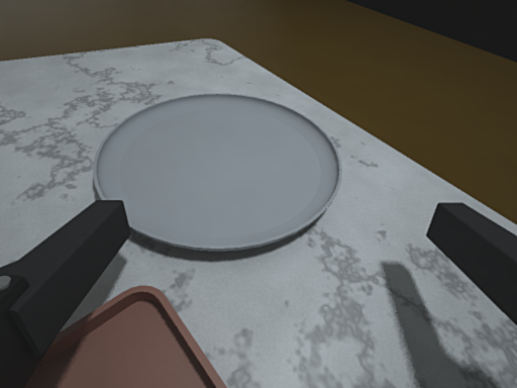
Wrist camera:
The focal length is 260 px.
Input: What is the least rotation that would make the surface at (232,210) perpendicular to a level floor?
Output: roughly 90 degrees
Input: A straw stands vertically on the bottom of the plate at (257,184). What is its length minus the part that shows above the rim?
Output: roughly 0.3 inches
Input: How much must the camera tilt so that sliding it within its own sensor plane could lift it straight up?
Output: roughly 46 degrees
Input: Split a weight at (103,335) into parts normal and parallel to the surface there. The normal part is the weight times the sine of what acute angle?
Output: roughly 90 degrees
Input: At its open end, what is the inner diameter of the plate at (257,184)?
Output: roughly 5.2 inches
